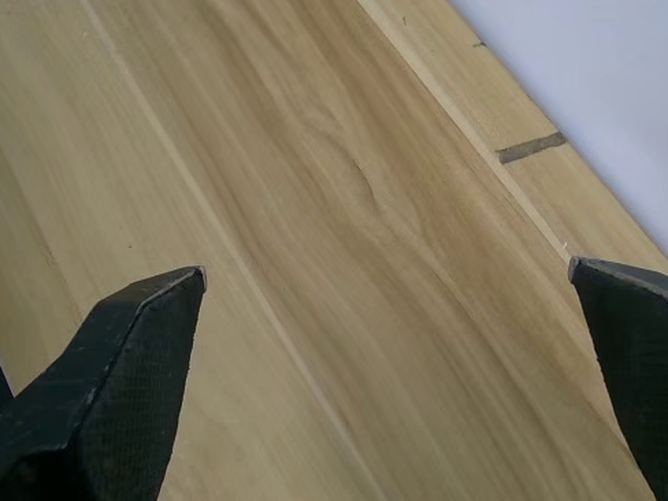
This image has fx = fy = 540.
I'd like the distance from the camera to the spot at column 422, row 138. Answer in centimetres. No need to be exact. 29 cm.
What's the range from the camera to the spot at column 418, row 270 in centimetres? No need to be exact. 26 cm.
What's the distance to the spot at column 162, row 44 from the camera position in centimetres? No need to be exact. 29 cm.
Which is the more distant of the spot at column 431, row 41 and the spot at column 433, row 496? The spot at column 431, row 41.
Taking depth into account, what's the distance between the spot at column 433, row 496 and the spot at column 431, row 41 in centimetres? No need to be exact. 25 cm.
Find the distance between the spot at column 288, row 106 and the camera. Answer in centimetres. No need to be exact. 28 cm.
